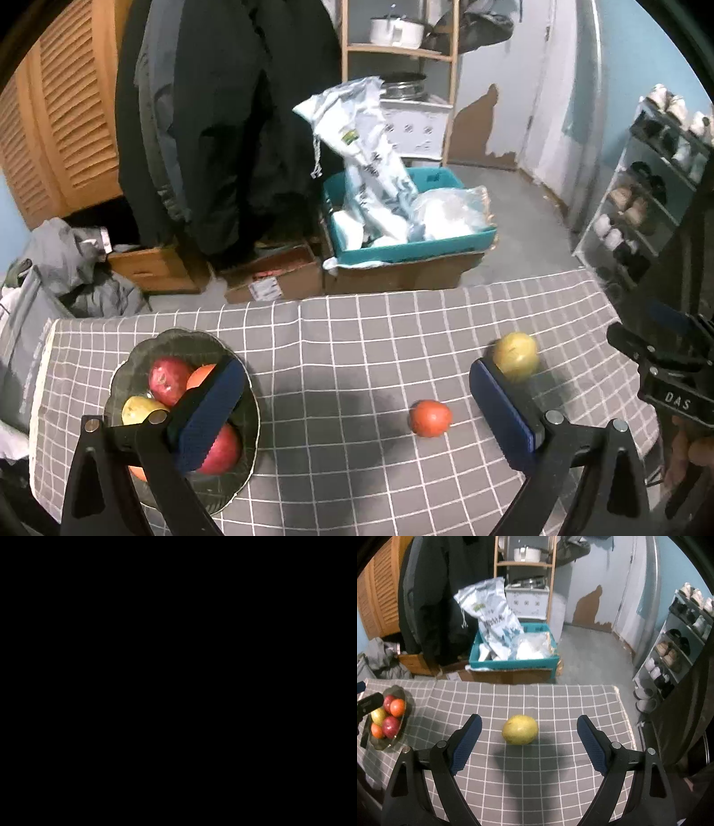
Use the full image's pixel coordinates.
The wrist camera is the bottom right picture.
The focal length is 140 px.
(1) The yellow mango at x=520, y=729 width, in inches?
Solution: 3.1 inches wide.
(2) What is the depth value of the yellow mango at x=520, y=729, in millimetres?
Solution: Depth: 265 millimetres.
